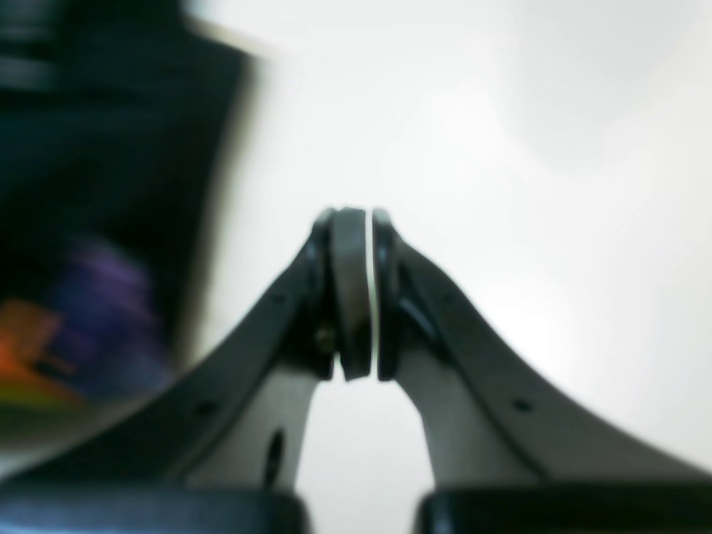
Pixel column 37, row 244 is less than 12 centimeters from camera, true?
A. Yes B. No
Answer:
B.
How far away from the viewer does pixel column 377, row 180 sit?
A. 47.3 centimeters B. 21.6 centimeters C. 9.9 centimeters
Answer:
B.
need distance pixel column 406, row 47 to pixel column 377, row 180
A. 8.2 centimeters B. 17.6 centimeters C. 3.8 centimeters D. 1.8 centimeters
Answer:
A.
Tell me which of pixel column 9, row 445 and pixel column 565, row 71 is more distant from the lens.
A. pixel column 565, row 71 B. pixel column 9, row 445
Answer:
A.
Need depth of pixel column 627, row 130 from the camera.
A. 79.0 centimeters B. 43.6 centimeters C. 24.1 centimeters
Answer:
C.
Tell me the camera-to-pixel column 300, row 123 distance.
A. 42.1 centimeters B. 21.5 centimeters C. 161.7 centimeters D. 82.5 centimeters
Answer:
B.
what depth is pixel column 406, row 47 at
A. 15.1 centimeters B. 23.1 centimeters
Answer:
B.
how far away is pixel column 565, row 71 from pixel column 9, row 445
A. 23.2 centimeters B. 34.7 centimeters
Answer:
B.
